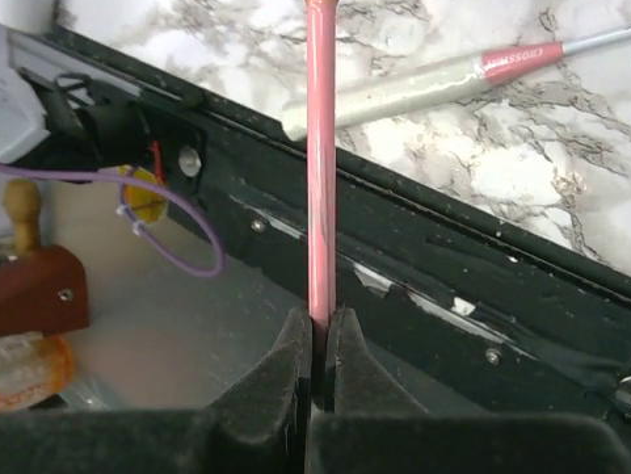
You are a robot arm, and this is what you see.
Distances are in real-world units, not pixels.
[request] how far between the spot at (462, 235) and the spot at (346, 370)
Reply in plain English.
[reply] Looks like 29.0 cm.
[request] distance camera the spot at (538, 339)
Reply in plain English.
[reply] Around 34.4 cm.
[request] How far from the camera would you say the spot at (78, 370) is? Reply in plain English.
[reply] 83.4 cm or so.
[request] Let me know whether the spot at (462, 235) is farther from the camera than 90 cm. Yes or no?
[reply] no
